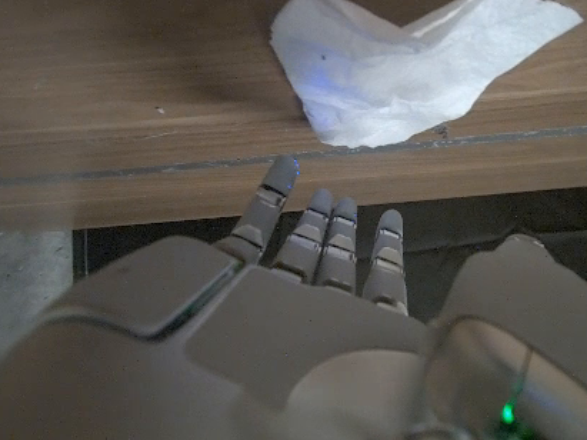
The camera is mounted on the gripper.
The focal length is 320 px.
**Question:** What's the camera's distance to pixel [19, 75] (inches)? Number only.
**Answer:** 7.7

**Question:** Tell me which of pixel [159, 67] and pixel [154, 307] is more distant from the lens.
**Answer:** pixel [159, 67]

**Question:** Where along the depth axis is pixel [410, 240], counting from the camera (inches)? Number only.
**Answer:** 19.9

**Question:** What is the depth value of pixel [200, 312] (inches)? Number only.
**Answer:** 2.7

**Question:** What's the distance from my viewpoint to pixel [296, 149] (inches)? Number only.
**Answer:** 11.5

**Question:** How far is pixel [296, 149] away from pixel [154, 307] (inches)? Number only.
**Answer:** 9.4

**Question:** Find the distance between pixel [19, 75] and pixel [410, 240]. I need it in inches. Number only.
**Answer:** 18.3

